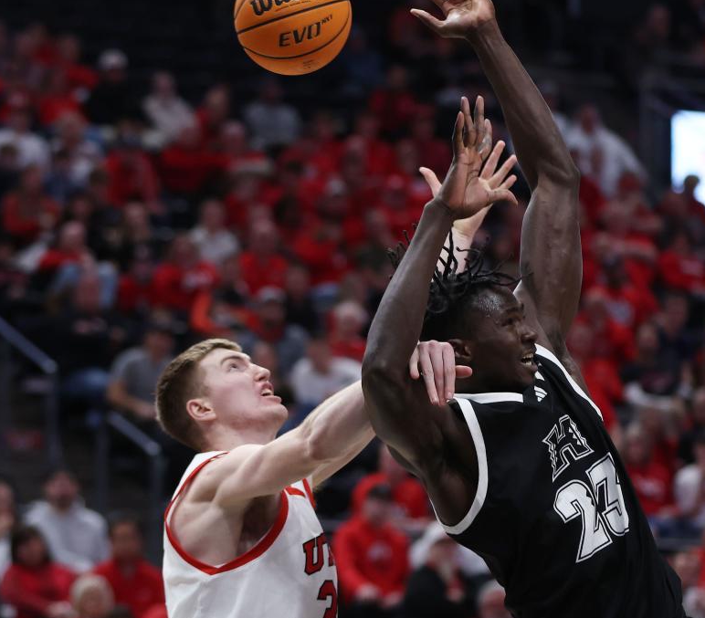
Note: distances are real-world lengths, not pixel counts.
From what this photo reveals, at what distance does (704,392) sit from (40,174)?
19.0 ft

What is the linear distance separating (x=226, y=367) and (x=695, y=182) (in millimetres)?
12743

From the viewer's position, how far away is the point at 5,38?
15174 millimetres

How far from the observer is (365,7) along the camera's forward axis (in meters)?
18.9

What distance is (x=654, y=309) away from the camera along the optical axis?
14639mm

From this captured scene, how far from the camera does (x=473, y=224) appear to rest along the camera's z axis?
4822mm

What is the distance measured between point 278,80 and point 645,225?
4.65 metres

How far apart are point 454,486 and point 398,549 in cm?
612

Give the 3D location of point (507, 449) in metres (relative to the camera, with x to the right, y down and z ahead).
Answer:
(0.40, 0.37, 3.98)

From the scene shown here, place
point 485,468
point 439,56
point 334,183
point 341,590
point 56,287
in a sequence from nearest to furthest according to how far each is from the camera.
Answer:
point 485,468 → point 341,590 → point 56,287 → point 334,183 → point 439,56

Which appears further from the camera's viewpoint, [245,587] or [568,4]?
[568,4]

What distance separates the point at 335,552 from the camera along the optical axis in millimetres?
9729

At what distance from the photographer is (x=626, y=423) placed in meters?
12.9

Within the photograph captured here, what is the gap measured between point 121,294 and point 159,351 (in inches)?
57.3

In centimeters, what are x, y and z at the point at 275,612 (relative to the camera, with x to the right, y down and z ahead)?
(-23, 89, 449)

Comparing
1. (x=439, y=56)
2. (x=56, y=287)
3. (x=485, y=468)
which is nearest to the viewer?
(x=485, y=468)

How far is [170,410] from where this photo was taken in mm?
4879

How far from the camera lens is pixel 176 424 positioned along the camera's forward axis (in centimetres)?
489

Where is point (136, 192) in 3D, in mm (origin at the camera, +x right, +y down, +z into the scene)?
(-1914, -1036, 13573)

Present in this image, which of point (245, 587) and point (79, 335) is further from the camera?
point (79, 335)

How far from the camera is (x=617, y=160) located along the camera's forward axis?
17.3 m

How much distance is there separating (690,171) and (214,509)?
15.3 meters
